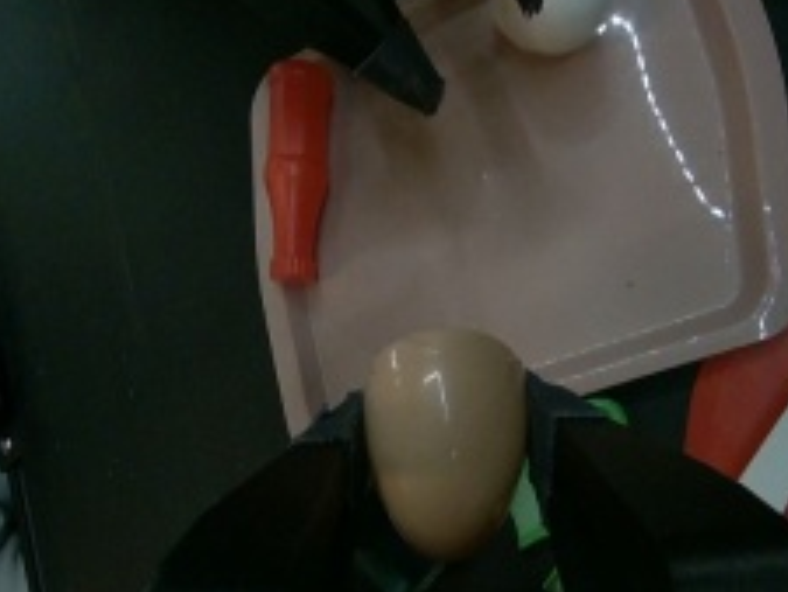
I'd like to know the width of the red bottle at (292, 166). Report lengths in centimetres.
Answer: About 3.3 centimetres, judging by the image.
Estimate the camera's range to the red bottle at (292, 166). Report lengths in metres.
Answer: The camera is 0.308 metres from the red bottle at (292, 166).
